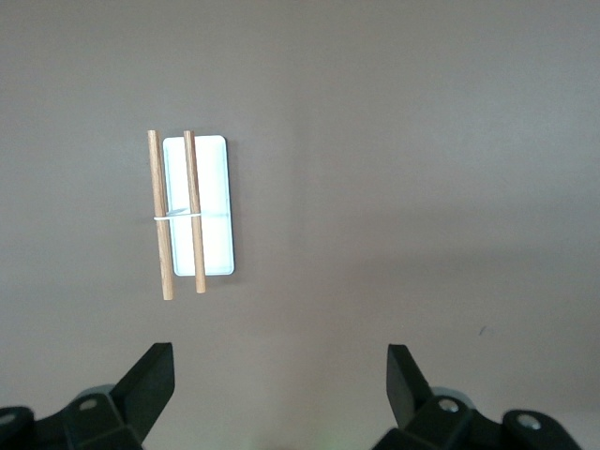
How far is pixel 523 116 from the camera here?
1.999 feet

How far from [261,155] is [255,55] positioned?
164 millimetres

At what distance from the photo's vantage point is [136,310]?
66.4 centimetres

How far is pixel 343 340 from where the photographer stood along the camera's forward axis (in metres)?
0.666

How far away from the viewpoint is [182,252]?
25.34 inches

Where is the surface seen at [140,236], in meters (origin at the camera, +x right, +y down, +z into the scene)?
(-0.290, 0.014, 0.646)

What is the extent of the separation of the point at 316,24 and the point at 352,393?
0.654 m

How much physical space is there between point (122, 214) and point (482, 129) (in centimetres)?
64.1

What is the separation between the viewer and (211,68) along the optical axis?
0.606 metres

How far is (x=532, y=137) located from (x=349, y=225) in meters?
0.346

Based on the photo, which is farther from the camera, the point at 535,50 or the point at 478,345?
the point at 478,345

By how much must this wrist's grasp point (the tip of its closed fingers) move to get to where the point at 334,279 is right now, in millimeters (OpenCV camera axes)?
(66, 29, 487)

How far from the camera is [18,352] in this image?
677mm

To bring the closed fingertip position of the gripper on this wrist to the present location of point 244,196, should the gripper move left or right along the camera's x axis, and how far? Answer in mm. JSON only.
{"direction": "left", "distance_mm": 92}

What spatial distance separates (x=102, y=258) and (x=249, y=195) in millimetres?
292

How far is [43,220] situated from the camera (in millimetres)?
644

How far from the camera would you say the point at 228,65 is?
23.81 inches

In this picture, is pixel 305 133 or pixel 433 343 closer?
pixel 305 133

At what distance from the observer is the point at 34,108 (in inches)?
24.35

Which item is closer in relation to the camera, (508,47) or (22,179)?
(508,47)

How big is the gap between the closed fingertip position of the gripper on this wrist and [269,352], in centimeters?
53.5

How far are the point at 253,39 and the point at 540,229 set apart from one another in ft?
1.940

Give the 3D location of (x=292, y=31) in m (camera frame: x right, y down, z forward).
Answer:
(-0.016, -0.326, 0.596)

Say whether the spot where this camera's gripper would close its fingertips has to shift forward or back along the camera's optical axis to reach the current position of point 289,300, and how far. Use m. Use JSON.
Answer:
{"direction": "forward", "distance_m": 0.493}

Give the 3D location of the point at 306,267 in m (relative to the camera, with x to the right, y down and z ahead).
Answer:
(0.006, 0.069, 0.649)
